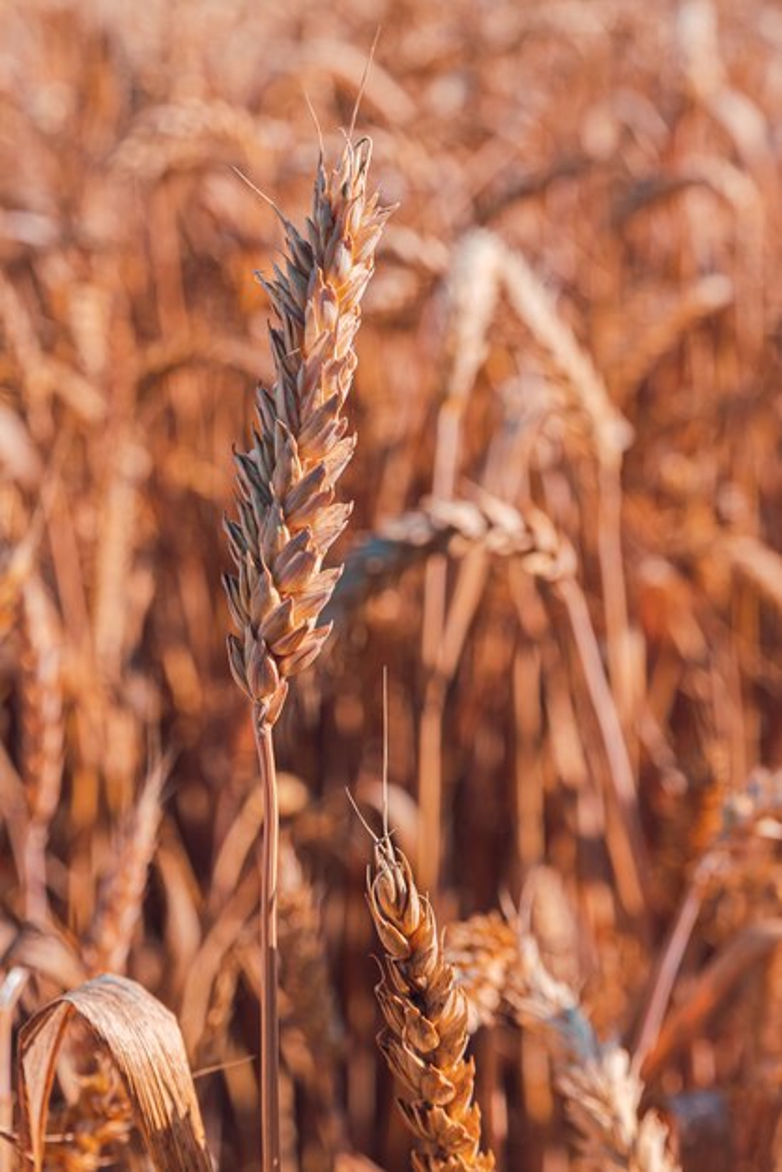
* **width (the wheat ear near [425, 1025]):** 14 mm.
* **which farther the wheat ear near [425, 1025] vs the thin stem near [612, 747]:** The thin stem.
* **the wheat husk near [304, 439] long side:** 86 mm.
